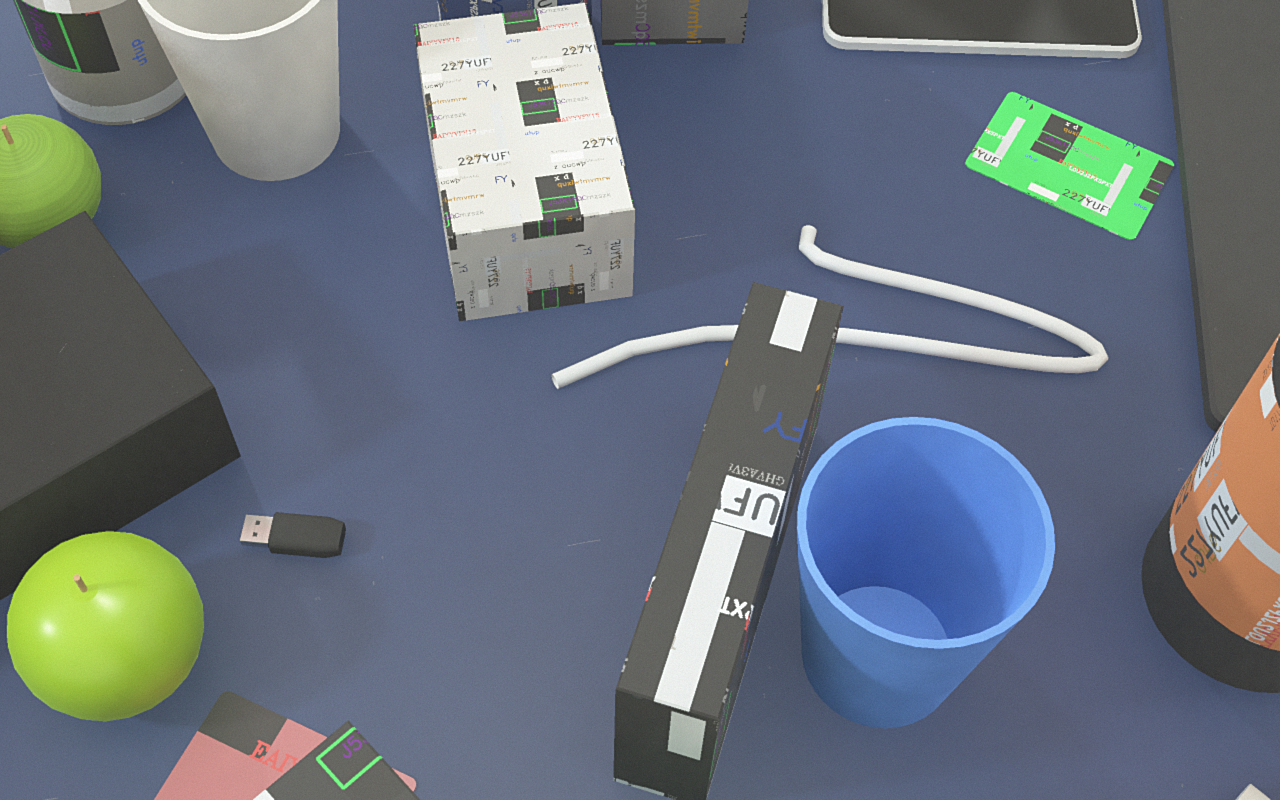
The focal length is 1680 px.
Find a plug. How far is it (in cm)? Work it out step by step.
Pixel: (295, 534)
Opposite edges: (242, 529), (343, 539)
Span in the image = √((343 − 242)² + (539 − 529)²) = 101 px
True span ≈ 4.2 cm
Distance from the camera = focal length × true span / span in the image = 1680 × 4.2 / 101 = 69.9 cm
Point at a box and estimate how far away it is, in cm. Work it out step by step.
Pixel: (526, 161)
Opposite edges: (506, 13), (553, 307)
Span in the image = √((553 − 506)² + (307 − 13)²) = 298 px
True span ≈ 13.3 cm
Distance from the camera = focal length × true span / span in the image = 1680 × 13.3 / 298 = 75.0 cm
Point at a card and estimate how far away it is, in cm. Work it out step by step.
Pixel: (1070, 165)
Opposite edges: (987, 127), (1153, 202)
Span in the image = √((1153 − 987)² + (202 − 127)²) = 182 px
True span ≈ 8.5 cm
Distance from the camera = focal length × true span / span in the image = 1680 × 8.5 / 182 = 78.5 cm
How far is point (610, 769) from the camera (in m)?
0.639
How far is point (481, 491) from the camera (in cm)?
69.9
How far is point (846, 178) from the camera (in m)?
0.788
